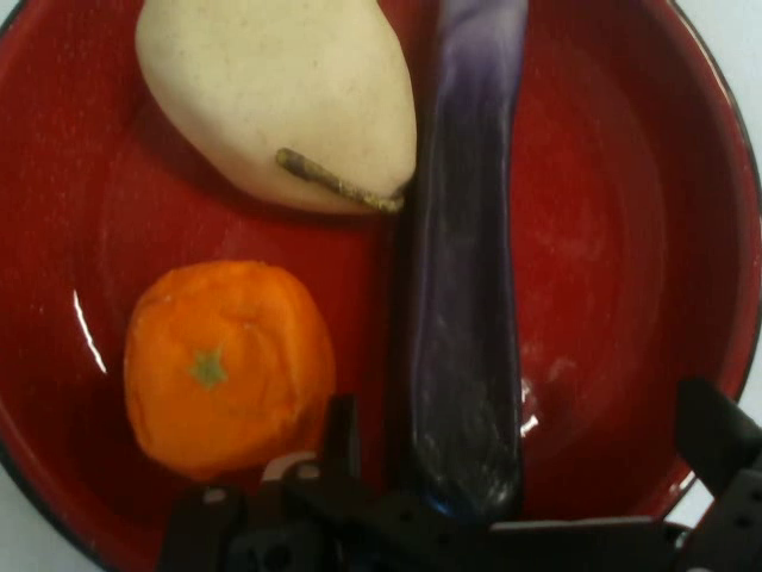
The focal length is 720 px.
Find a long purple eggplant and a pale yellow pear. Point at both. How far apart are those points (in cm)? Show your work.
Long purple eggplant: at (464, 378), depth ≈ 20.3 cm
Pale yellow pear: at (255, 78), depth ≈ 19.3 cm
Gap in the image plane ≈ 10.0 cm
Depth gap = 20.3 - 19.3 = 1.0 cm
Straight-line distance = √(gap in the image plane² + depth gap²) = √(10.0² + 1.0²) = 10.0 cm
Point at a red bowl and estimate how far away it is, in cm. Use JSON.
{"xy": [636, 203], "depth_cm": 25.4}
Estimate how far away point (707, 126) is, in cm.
23.7
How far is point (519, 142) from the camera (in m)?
0.258
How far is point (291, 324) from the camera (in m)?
0.189
